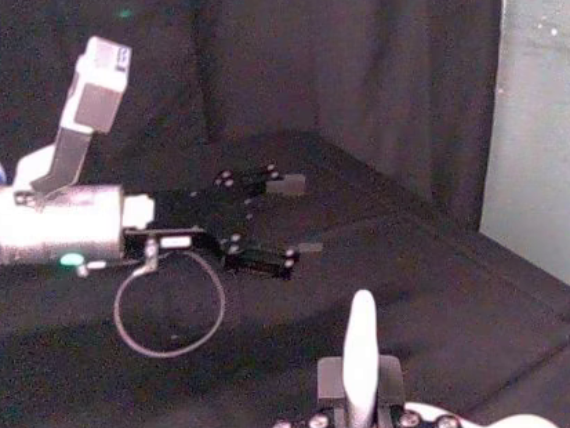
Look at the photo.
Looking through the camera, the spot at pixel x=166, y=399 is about 44.0 cm away.
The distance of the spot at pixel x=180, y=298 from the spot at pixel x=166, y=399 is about 12.3 cm.
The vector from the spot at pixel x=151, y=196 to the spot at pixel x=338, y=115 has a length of 57.5 cm.
